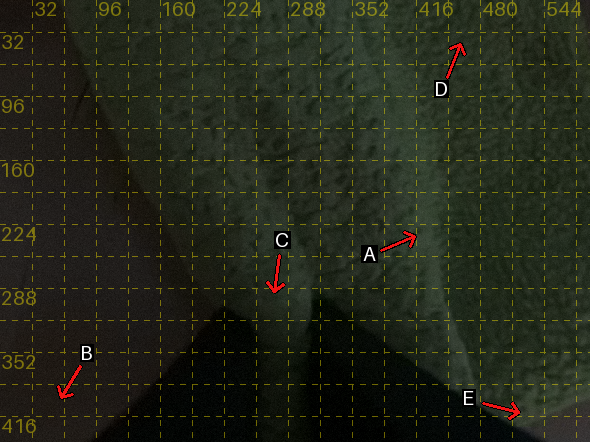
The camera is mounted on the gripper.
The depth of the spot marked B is 8.8 centimeters.
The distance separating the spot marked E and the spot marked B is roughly 7.8 centimeters.
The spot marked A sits 10.8 centimeters from the camera.
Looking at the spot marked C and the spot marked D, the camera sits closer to the spot marked C.
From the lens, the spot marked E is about 11.3 centimeters away.
